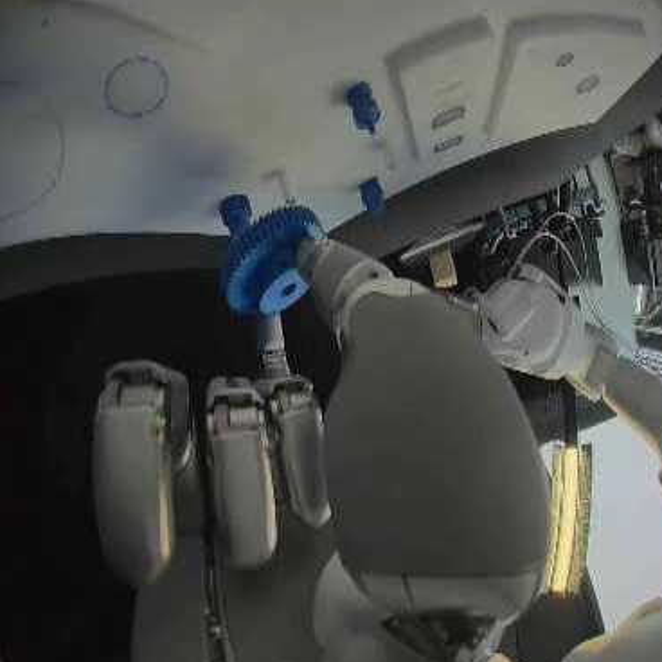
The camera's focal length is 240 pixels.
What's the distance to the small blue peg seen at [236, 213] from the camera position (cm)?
15.5
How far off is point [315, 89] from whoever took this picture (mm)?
97
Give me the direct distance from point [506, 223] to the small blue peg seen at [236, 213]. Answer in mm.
1315
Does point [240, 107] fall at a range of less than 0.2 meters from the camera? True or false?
True
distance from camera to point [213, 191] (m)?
0.139
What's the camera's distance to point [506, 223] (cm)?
99.0
